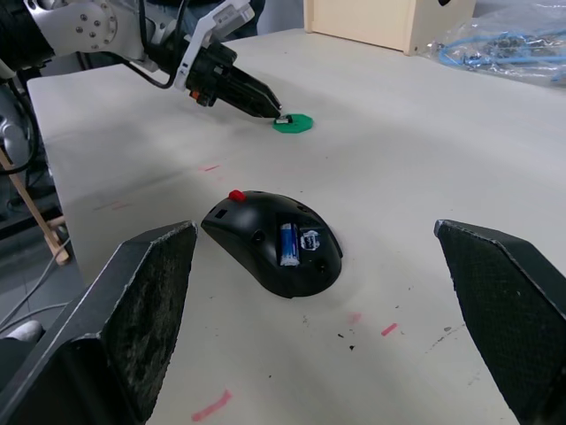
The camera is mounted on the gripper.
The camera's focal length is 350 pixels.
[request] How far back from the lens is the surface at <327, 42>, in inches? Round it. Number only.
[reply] 30
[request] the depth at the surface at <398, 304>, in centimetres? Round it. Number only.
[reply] 20
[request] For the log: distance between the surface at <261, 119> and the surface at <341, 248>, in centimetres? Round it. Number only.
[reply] 24
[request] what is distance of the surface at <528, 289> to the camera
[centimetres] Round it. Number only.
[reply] 7
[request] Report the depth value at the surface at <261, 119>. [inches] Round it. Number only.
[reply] 17
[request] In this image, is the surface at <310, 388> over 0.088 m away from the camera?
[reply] Yes.
